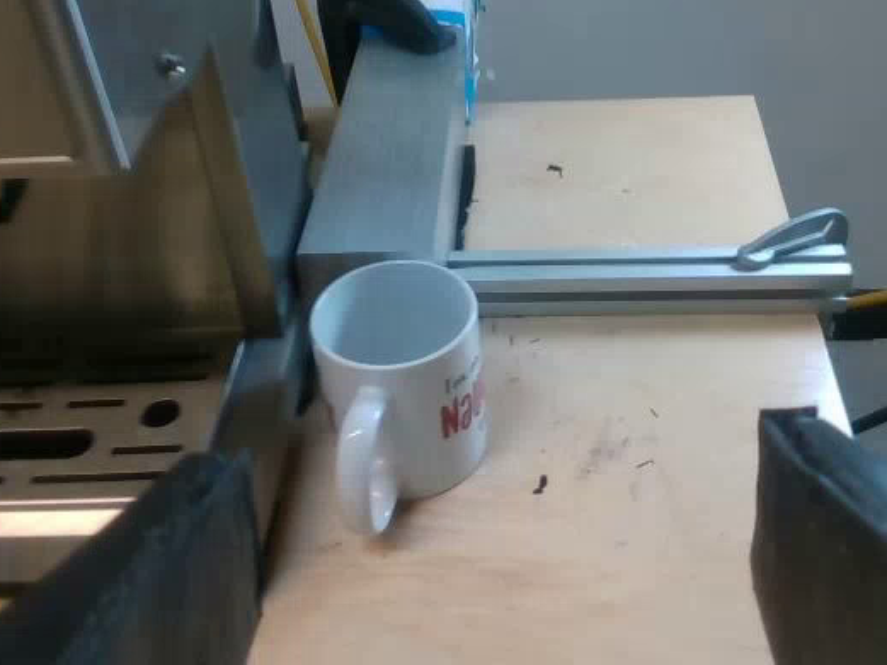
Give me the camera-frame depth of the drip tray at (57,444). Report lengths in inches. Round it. Approx. 20 in
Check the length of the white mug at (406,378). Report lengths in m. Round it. Approx. 0.12 m
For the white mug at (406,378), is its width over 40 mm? Yes
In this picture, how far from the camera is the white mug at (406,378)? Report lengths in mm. Approx. 480 mm
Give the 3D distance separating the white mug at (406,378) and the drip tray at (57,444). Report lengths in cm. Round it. Approx. 18 cm
